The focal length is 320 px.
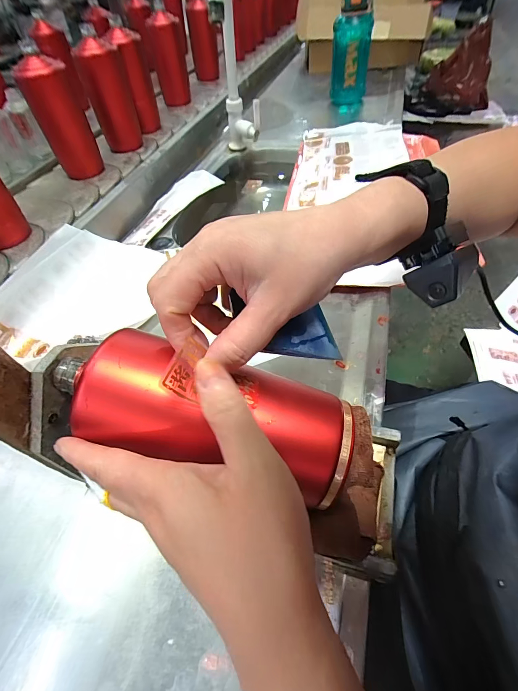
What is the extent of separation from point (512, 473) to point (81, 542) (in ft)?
1.10

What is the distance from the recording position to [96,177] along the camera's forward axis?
0.63 meters

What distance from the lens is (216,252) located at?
6.40 inches

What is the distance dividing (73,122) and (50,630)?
0.73m

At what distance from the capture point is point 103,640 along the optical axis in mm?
224

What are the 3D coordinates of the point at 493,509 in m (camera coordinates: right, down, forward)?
(0.158, 0.111, 0.217)

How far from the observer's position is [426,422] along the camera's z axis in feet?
1.15

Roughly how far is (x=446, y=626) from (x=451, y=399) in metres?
0.21

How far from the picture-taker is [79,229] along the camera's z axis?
0.49 meters

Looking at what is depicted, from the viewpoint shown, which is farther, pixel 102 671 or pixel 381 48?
pixel 381 48

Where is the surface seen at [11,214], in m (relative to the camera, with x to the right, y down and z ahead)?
(-0.374, -0.197, 0.486)

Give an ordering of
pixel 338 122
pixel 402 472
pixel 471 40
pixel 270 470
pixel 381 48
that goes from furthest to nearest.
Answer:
pixel 471 40
pixel 381 48
pixel 338 122
pixel 402 472
pixel 270 470

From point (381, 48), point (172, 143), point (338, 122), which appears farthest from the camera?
point (381, 48)

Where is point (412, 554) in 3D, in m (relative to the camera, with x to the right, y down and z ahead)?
(0.122, 0.166, 0.256)

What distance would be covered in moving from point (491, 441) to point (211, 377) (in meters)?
0.24

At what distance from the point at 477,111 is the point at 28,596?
2.08 metres

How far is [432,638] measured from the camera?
0.738 feet

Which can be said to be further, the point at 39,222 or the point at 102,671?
the point at 39,222

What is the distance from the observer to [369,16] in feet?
2.61

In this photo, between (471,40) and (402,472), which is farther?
(471,40)

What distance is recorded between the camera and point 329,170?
624 millimetres

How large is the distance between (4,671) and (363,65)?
128.7cm

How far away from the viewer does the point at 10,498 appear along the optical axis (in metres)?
0.29
